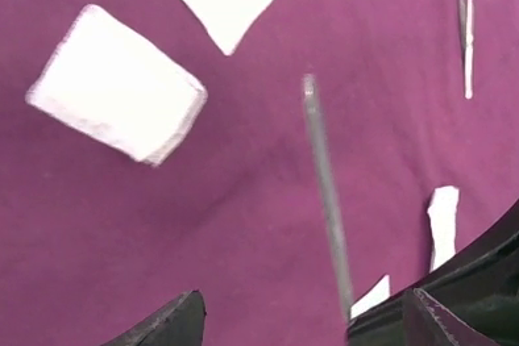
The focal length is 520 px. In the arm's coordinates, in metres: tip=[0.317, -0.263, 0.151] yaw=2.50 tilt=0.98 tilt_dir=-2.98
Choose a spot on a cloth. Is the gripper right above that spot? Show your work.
Cloth: pixel (44, 242)
Where the gripper would land: (102, 220)
Error right in the image ≈ -0.026 m
Error up in the image ≈ -0.006 m
Image right, in the arm's axes = (cos(yaw), sin(yaw)) = (cos(2.50), sin(2.50)) = (-0.801, 0.598)
Image up, in the arm's axes = (-sin(yaw), cos(yaw)) = (-0.598, -0.801)
Move = error right · image right + error up · image up = -0.026 · (-0.801, 0.598) + (-0.006) · (-0.598, -0.801) = (0.024, -0.011) m
Goal = tip + move = (0.317, -0.263) + (0.024, -0.011) = (0.341, -0.274) m
Distance to move = √(0.024² + (-0.011)²) = 0.026 m
Lined up (within 0.02 m)? 0.026 ≥ 0.02, so no
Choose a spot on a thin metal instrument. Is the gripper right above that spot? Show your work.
Thin metal instrument: pixel (316, 128)
Where the gripper would land: (102, 220)
Error right in the image ≈ 0.143 m
Error up in the image ≈ 0.039 m
Image right, in the arm's axes = (cos(yaw), sin(yaw)) = (cos(2.50), sin(2.50)) = (-0.801, 0.598)
Image up, in the arm's axes = (-sin(yaw), cos(yaw)) = (-0.598, -0.801)
Move = error right · image right + error up · image up = 0.143 · (-0.801, 0.598) + 0.039 · (-0.598, -0.801) = (-0.138, 0.054) m
Goal = tip + move = (0.317, -0.263) + (-0.138, 0.054) = (0.179, -0.209) m
Distance to move = √((-0.138)² + 0.054²) = 0.148 m
Lined up (within 0.02 m)? 0.148 ≥ 0.02, so no
